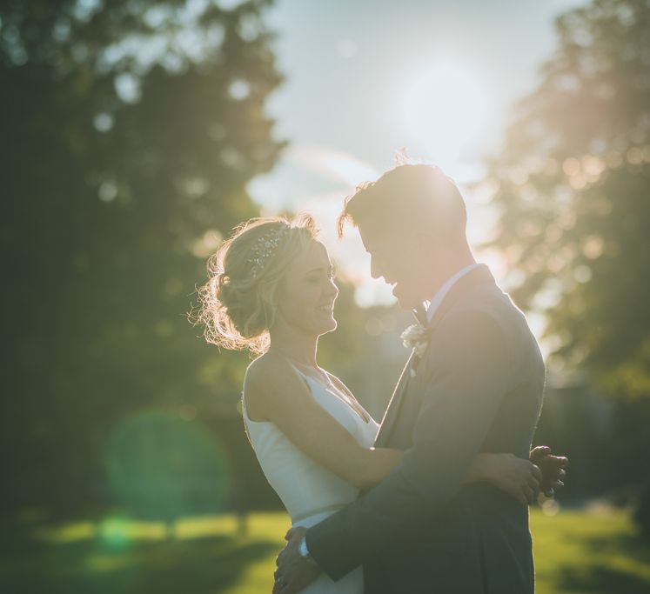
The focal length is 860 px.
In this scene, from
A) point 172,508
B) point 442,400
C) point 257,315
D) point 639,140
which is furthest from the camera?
point 639,140

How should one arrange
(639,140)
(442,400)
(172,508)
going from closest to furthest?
(442,400) → (172,508) → (639,140)

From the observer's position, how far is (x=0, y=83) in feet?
66.0

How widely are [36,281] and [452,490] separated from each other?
19.1 m

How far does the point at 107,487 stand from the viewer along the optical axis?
30.2m

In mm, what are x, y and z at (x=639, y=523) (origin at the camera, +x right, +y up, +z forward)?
(7157, -5160, 19625)

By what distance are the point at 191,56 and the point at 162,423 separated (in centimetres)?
1103

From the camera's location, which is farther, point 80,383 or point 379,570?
point 80,383

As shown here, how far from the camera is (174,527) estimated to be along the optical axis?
19.0 metres

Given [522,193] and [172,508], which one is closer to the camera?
[172,508]

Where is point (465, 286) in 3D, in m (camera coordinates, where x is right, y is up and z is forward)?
(0.55, 0.04, 3.35)

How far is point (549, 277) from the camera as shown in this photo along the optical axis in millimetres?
23250

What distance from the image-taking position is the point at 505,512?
10.6ft

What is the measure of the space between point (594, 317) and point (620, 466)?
22280mm

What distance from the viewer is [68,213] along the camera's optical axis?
67.6 feet

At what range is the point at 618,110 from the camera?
74.1 feet

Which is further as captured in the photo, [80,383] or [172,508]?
[80,383]

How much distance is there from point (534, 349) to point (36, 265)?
18.8m

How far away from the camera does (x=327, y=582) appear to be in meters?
3.71

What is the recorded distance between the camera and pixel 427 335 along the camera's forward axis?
3.34 m

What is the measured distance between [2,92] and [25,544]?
10.2 m

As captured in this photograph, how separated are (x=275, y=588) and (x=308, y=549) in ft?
1.12

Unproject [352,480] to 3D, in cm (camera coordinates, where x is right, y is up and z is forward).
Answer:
(12, -76, 357)
